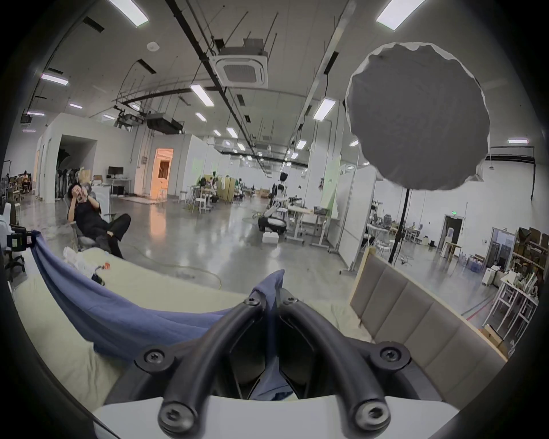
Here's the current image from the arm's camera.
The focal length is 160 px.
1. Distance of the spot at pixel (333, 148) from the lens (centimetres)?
About 535.3 cm.
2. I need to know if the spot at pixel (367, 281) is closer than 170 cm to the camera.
Yep.
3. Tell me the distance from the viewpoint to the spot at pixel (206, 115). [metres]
About 5.922 m.
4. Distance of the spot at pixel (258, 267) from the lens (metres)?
About 2.230 m.
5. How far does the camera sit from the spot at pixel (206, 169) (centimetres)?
About 670.2 cm.
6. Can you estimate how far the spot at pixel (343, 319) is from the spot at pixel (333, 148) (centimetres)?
About 588.9 cm.
